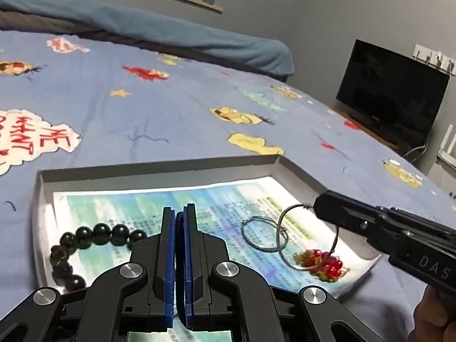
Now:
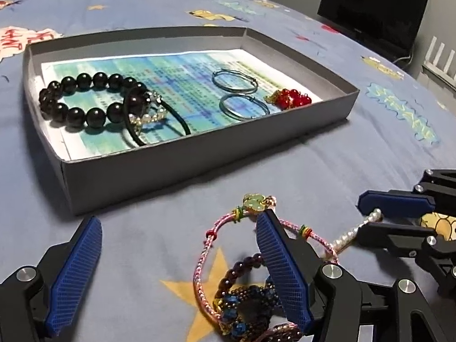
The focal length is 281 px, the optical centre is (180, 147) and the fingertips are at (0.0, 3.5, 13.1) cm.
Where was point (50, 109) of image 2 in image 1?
[64, 277]
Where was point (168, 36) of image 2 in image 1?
[197, 169]
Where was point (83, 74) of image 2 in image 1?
[101, 225]
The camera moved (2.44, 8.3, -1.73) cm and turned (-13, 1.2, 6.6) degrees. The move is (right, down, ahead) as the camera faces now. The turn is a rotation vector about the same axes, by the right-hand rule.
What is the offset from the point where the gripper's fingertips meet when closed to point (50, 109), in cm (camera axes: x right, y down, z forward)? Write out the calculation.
In image 1: (64, 277)
Lens distortion: too large to triangulate
Estimated depth ≈ 18.6 cm
Right of the camera ≈ -9.4 cm
Down from the camera ≈ -2.7 cm
From the fingertips = (right, down, depth) − fingertips = (-9.4, -2.7, 18.6) − (0.0, 3.5, 13.1) = (-9.4, -6.2, 5.5) cm
Is that point where the fingertips would close? no
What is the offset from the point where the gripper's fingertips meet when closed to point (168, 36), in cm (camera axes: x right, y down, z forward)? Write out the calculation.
In image 1: (197, 169)
Lens distortion: too large to triangulate
Estimated depth ≈ 30.9 cm
Right of the camera ≈ -1.4 cm
Down from the camera ≈ -12.9 cm
From the fingertips = (right, down, depth) − fingertips = (-1.4, -12.9, 30.9) − (0.0, 3.5, 13.1) = (-1.4, -16.4, 17.8) cm
Is that point where the fingertips would close? no
